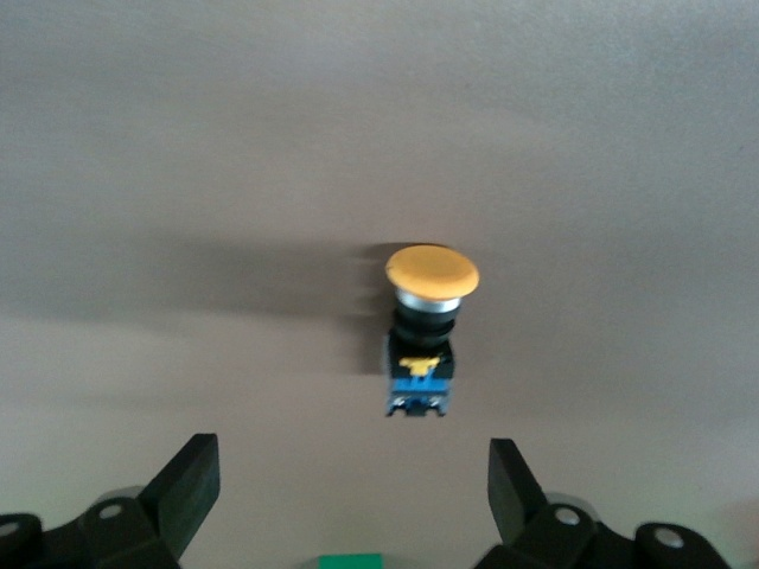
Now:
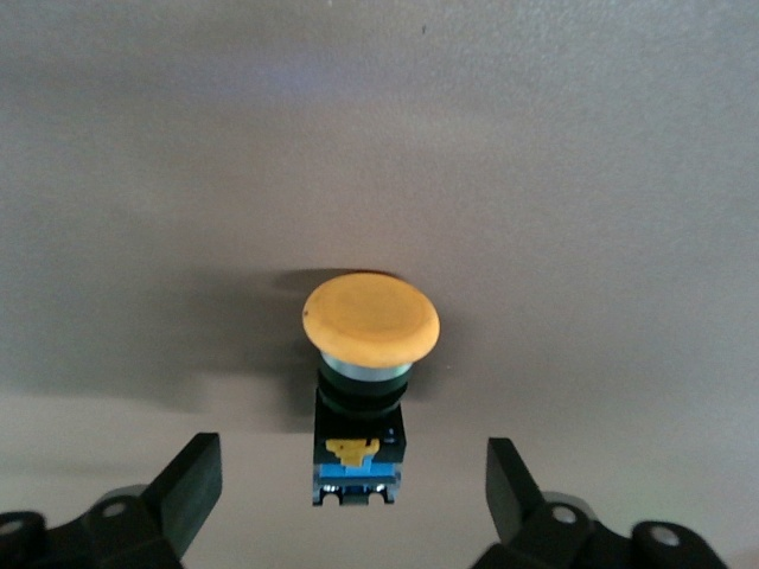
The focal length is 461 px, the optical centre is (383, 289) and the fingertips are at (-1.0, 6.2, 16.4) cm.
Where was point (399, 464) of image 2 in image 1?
[450, 380]
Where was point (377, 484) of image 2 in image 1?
[433, 398]
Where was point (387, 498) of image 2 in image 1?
[440, 412]
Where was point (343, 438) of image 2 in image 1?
[412, 357]
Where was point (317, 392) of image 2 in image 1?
[391, 331]
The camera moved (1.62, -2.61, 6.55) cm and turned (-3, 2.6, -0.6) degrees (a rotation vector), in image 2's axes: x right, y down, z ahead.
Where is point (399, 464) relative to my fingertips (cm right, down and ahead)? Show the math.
Match in image 1: (450, 380)
Lens distortion: small
Corrected for the turn = (450, 380) rotated by (3, -2.6, 0.6) degrees = (427, 355)
Parallax in y = 355 − 464 = -109 px
Pixels from centre = 355 − 289 = 66 px
Depth = (focal length × move down − pixels from centre × move ahead) ÷ parallax = (461 × (-2.61) − 66 × 6.55) ÷ (-109) = (-1203.21 − 432.3) ÷ (-109) = -1635.51 ÷ (-109) = 15.0 cm
Right of the camera = (x − centre x) × depth ÷ focal length = (399 − 383) × 15.0 ÷ 461 = 0.5 cm
Down from the camera = (y − centre y) × depth ÷ focal length = (464 − 289) × 15.0 ÷ 461 = 5.7 cm
From the fingertips = (right, down, depth) − fingertips = (0.5, 5.7, 15.0) − (-1.0, 6.2, 16.4) = (1.5, -0.5, -1.4) cm
Between the fingers? yes
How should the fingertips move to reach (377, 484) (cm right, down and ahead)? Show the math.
Match in image 1: (433, 398)
Lens distortion: small
Corrected for the turn = (433, 398) rotated by (3, -2.6, 0.6) degrees = (410, 373)
Parallax in y = 373 − 484 = -111 px
Pixels from centre = 373 − 289 = 84 px
Depth = (focal length × move down − pixels from centre × move ahead) ÷ parallax = (461 × (-2.61) − 84 × 6.55) ÷ (-111) = (-1203.21 − 550.2) ÷ (-111) = -1753.41 ÷ (-111) = 15.8 cm
Right of the camera = (x − centre x) × depth ÷ focal length = (377 − 383) × 15.8 ÷ 461 = -0.2 cm
Down from the camera = (y − centre y) × depth ÷ focal length = (484 − 289) × 15.8 ÷ 461 = 6.7 cm
From the fingertips = (right, down, depth) − fingertips = (-0.2, 6.7, 15.8) − (-1.0, 6.2, 16.4) = (0.8, 0.5, -0.6) cm
Between the fingers? yes
